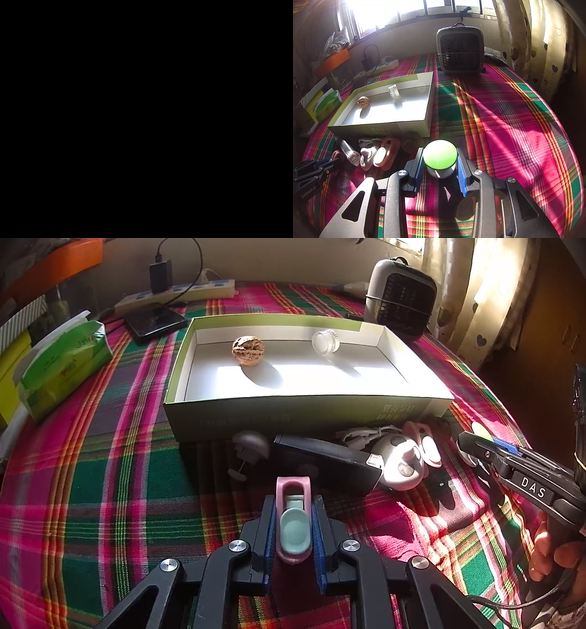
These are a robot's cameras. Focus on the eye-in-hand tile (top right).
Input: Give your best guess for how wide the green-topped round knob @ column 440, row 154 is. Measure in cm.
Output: The green-topped round knob @ column 440, row 154: about 3.2 centimetres.
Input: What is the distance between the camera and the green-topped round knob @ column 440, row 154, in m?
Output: Depth: 0.104 metres.
